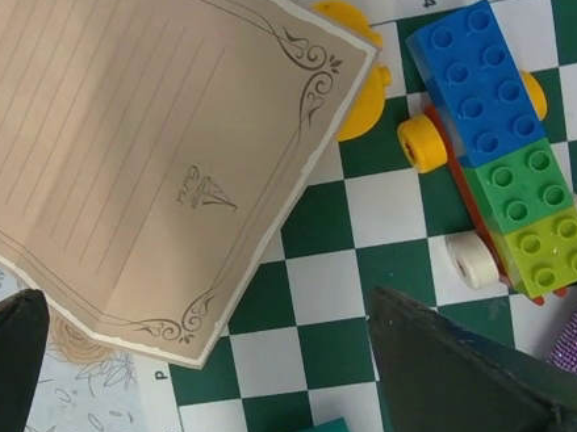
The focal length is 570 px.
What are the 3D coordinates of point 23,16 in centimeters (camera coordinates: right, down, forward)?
(-14.3, -10.8, 29.2)

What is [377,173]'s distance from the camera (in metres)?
0.30

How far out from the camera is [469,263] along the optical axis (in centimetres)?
28.6

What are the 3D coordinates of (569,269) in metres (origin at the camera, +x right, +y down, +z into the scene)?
(0.120, 0.024, 0.263)

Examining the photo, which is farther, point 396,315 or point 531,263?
point 531,263

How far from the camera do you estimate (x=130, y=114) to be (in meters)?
0.27

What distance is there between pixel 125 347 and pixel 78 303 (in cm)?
3.3

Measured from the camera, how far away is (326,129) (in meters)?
0.27

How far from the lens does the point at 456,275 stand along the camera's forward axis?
12.25 inches

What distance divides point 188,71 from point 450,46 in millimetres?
113

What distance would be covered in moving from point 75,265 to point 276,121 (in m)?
0.12

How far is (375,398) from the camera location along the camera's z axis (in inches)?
12.47

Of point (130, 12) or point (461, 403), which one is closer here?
point (461, 403)

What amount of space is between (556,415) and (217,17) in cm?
21.7

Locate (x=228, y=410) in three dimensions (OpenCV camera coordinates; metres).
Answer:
(-0.035, 0.110, 0.316)

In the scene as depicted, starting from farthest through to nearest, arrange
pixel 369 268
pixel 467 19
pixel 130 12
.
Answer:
pixel 369 268
pixel 130 12
pixel 467 19

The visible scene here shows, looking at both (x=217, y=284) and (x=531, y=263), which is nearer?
(x=531, y=263)

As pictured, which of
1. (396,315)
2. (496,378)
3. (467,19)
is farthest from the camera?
(467,19)

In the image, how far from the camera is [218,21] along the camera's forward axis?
0.25 meters

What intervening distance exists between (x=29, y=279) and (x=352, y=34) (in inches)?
8.09

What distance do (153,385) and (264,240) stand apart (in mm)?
110

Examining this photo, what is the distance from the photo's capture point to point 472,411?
0.313 ft

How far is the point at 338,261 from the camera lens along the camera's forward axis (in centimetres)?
30.9
